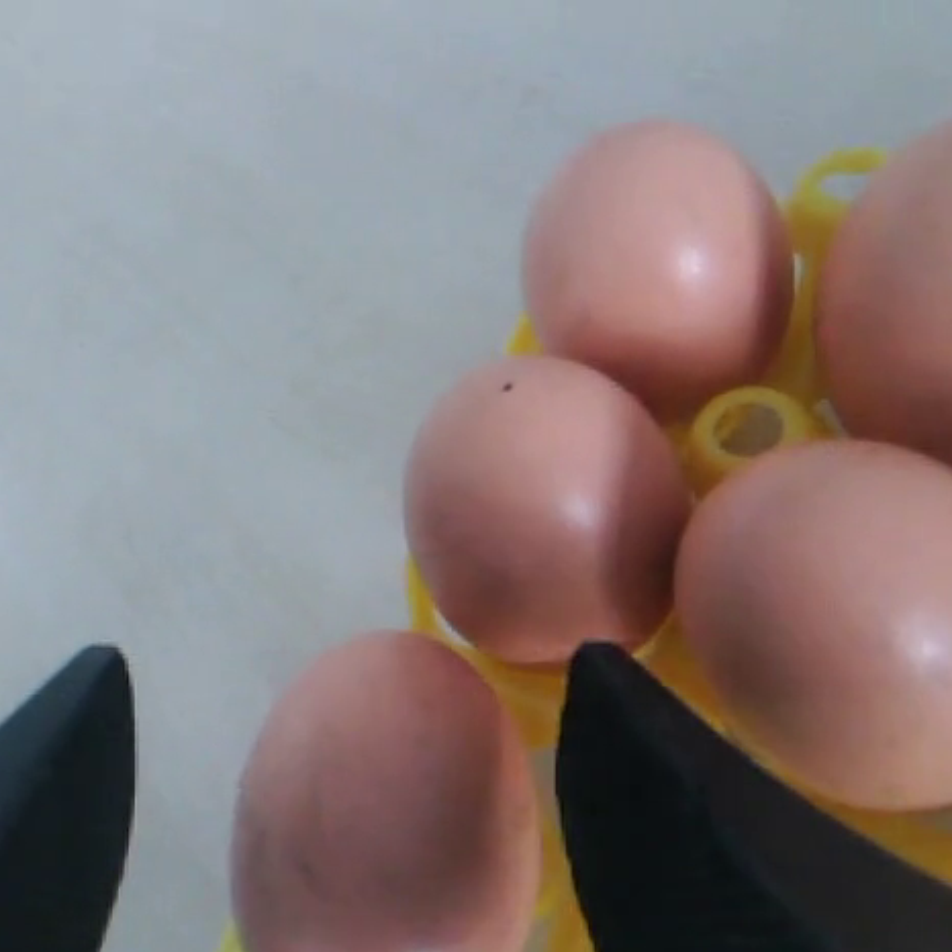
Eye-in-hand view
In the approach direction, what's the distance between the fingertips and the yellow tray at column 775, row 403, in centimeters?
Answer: Looks like 4.3 cm.
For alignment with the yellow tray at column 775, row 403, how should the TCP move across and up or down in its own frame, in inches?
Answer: It's 2.6 in right and 1.0 in up.
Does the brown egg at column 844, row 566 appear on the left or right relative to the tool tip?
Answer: Confirmed: right.
